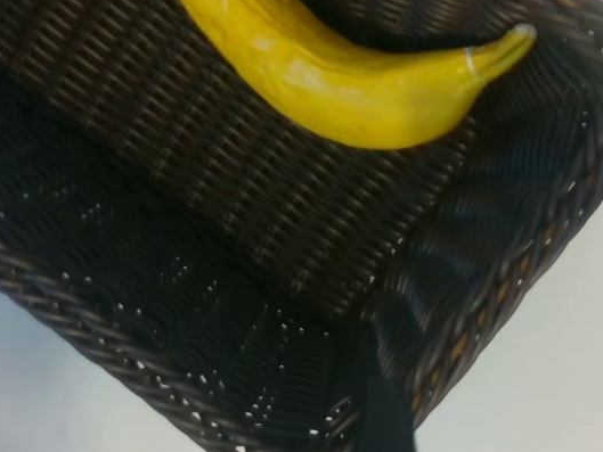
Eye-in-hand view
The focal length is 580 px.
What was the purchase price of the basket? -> The photo cannot show its price.
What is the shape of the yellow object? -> Elongated and curved, with a narrow end.
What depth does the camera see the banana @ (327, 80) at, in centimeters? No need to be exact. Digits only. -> 25
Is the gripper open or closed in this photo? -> The gripper's state cannot be determined, as its fingers are not clearly visible.
